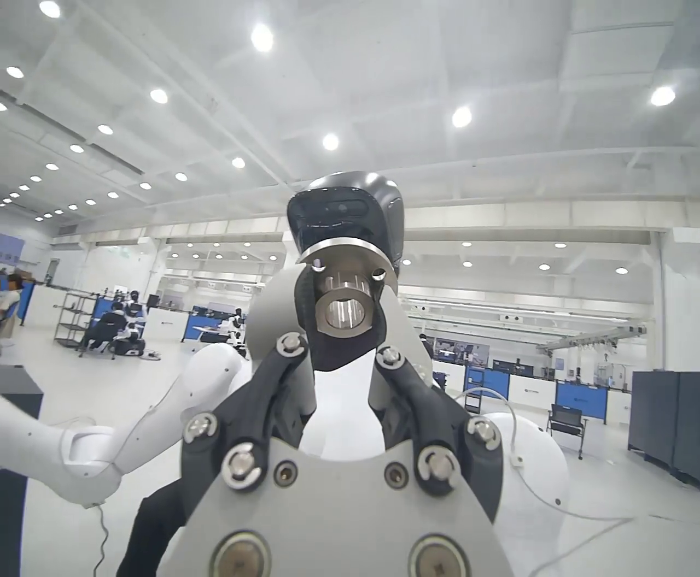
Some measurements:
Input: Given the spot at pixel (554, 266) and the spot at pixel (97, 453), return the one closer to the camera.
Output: the spot at pixel (97, 453)
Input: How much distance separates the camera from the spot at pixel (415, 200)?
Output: 567 cm
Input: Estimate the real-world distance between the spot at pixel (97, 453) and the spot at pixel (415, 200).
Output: 608 cm
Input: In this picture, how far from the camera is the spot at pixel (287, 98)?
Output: 404 cm
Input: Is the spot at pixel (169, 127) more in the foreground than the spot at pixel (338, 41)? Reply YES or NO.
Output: NO
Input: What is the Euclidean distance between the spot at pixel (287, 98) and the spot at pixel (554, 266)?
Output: 663 cm
